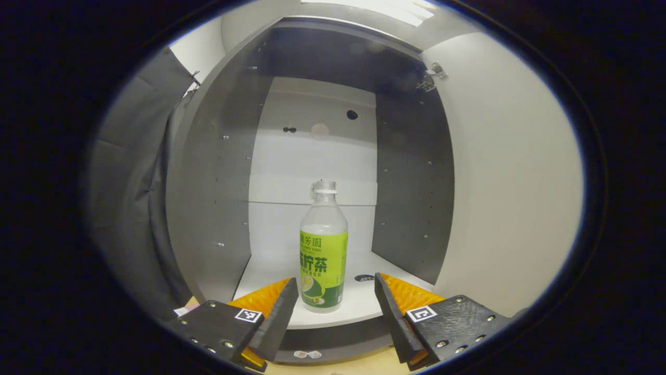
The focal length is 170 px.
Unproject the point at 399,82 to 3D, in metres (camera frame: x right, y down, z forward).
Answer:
(0.198, -0.360, 0.366)

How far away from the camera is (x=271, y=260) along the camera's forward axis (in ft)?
1.27

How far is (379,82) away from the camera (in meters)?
0.43

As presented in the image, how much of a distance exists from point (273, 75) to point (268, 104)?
144mm

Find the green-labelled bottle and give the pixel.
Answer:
(323, 250)

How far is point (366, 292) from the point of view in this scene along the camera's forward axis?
9.96 inches

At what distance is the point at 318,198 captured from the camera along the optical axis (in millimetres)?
217

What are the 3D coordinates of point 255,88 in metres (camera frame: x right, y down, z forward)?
(-0.167, -0.246, 0.269)

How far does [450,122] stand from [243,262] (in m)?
0.53

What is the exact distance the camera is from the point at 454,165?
0.23 m

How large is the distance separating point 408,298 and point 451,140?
282 mm

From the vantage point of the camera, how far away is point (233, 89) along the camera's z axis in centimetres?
16.2

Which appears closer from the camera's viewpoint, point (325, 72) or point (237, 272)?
point (237, 272)

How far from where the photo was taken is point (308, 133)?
447 millimetres

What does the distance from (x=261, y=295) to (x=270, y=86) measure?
1.936ft

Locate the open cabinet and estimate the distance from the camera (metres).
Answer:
(219, 198), 0.192 metres

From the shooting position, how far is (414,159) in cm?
34.3

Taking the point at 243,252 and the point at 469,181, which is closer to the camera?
the point at 469,181

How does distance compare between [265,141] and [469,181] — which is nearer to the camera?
[469,181]
